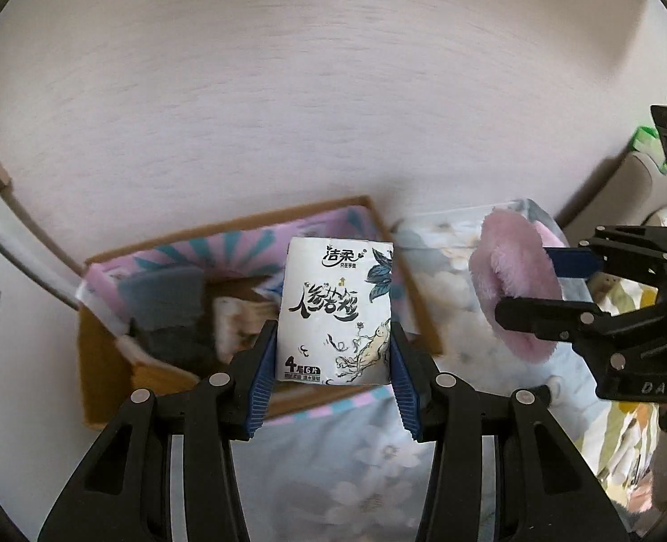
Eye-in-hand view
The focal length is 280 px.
Which is the more faraway one, the floral cover seen at (333, 486) or the white tissue pack seen at (336, 314)? Reply in plain English.
The floral cover is the more distant one.
Which is the more faraway one, the spot at pixel (285, 319) or the open cardboard box seen at (109, 365)? Reply in plain English.
The open cardboard box seen at (109, 365) is the more distant one.
Looking at this photo, what's the depth of the spot at pixel (269, 189) in centimetres? Reply in plain English.
Around 26.8 centimetres.
Estimate the camera's range to the spot at pixel (158, 224). I need it in centimetres. Reply in plain English.
I'd estimate 26.3 centimetres.
The white tissue pack seen at (336, 314) to the open cardboard box seen at (109, 365), how far in centimetres? Reply in plain English.
About 27.9 centimetres.
Work out how far the spot at pixel (108, 323) is from the camera's viewpoint. I need it in centimetres. Reply in plain English.
Roughly 23.4 centimetres from the viewpoint.
Tell me the distance from the camera to the spot at pixel (133, 290). I need it in centimetres. Reply in plain English.
The depth is 24.6 centimetres.
Distance of the spot at pixel (356, 182) from camera < 17 centimetres?
No
